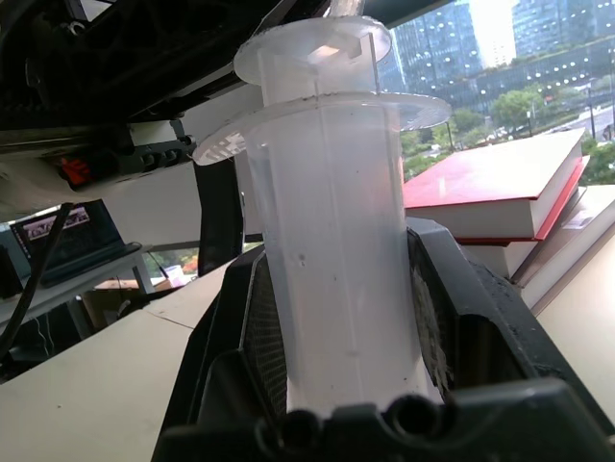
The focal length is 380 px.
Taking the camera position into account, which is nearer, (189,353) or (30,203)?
(189,353)

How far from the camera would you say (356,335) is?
8.1cm

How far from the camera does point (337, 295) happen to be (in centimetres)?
8.0

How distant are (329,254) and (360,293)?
0.035 feet

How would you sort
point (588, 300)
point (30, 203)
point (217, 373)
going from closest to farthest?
point (217, 373)
point (30, 203)
point (588, 300)

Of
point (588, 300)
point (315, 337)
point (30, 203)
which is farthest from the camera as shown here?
point (588, 300)

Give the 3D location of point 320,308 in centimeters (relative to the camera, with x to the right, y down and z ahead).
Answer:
(0.4, 1.6, 8.1)

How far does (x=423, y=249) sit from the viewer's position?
0.08 meters

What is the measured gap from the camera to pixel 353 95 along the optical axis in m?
0.07

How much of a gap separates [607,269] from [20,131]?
51.8cm

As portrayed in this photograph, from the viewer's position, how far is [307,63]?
7.6cm

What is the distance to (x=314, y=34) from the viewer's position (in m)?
0.07

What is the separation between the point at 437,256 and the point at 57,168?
0.389 feet

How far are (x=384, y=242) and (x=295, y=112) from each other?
0.106 ft

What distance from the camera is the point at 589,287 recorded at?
0.39 metres

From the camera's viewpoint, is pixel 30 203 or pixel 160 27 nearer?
pixel 160 27

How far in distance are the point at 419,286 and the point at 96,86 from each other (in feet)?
0.29

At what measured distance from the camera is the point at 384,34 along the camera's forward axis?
0.253ft

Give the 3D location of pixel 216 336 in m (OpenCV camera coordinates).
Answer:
(-0.015, 0.018, 0.066)

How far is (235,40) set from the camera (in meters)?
0.08

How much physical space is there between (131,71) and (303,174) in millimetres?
49

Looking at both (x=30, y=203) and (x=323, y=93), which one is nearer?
(x=323, y=93)

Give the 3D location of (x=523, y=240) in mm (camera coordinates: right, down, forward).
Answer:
(187, 6, 319)
